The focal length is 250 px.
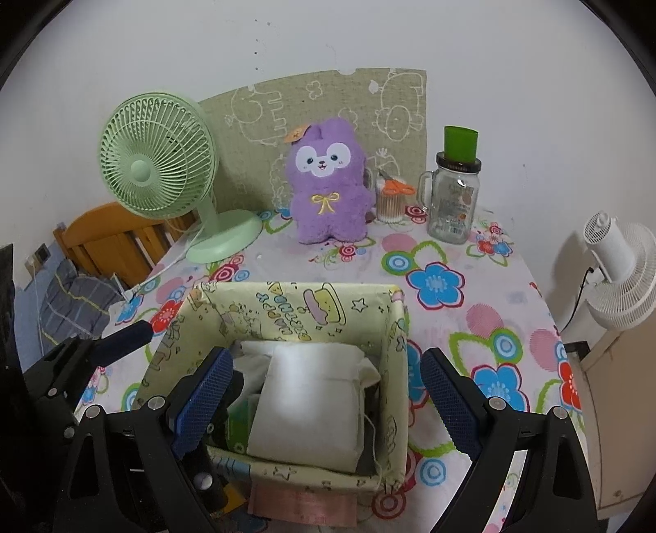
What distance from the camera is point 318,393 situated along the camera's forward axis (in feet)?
0.484

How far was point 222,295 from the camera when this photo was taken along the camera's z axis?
0.228 metres

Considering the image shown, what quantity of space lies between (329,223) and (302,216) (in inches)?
1.80

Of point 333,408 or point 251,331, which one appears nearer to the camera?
point 333,408

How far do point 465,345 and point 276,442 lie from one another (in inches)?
8.83

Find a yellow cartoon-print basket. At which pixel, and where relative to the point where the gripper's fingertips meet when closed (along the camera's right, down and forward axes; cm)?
(287, 312), offset (-3.7, -0.7, 10.1)

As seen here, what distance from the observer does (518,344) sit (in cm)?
23.2

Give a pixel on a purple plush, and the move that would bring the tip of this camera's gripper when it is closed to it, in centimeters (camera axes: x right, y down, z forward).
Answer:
[328,193], offset (0.3, -17.2, 24.8)

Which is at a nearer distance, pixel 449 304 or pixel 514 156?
pixel 449 304

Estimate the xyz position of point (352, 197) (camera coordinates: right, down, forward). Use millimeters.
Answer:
(42, -130, 381)

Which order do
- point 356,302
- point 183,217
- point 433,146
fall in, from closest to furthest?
point 356,302 < point 433,146 < point 183,217

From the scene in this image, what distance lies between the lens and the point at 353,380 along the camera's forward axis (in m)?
0.155

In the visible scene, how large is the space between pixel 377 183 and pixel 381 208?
47mm

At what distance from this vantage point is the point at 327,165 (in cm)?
37.1

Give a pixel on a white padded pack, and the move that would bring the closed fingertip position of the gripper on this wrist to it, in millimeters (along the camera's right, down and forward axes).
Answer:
(308, 410), offset (-12, 43, 10)

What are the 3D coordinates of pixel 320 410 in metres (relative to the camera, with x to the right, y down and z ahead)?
(-0.003, 0.079, 0.139)

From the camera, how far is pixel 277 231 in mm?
477

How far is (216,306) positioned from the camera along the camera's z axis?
242mm

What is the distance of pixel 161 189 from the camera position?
0.291 m

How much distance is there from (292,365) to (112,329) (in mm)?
405
